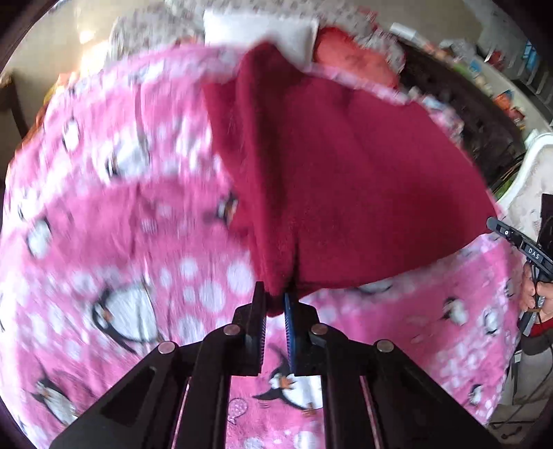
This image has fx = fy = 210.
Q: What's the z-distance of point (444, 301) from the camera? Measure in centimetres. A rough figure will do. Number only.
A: 17
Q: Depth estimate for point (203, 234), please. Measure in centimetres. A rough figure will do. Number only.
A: 16
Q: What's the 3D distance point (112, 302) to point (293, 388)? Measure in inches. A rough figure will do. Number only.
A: 5
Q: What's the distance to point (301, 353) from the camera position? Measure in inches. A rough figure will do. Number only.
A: 3
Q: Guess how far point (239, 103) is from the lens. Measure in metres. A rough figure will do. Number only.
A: 0.15
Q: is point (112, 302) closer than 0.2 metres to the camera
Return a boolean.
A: True
